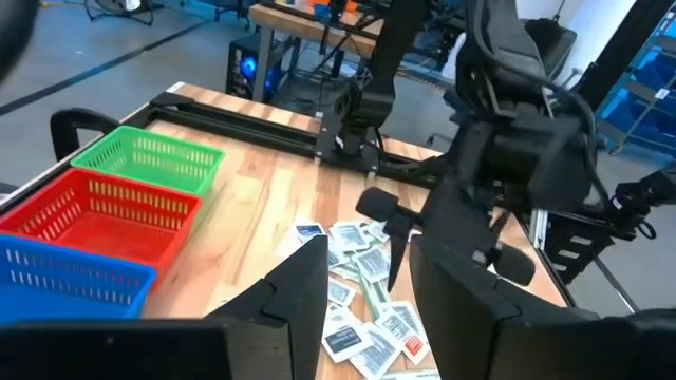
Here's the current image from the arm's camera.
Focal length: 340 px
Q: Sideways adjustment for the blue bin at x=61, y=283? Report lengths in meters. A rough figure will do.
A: 0.28 left
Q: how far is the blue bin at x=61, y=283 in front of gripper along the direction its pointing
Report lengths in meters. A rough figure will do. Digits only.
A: 0.18
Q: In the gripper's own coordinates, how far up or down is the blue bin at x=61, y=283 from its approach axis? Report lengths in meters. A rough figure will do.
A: 0.14 down
